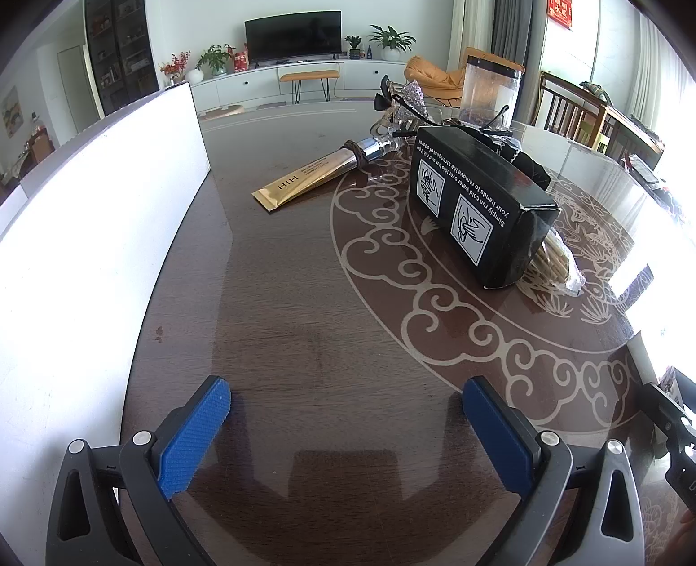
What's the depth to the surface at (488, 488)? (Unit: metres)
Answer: The surface at (488, 488) sits about 0.084 m away.
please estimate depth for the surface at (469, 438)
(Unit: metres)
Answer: That's 0.100 m.
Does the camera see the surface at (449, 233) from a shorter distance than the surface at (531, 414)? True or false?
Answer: false
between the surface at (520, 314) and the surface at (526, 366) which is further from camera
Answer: The surface at (520, 314) sits farther back.
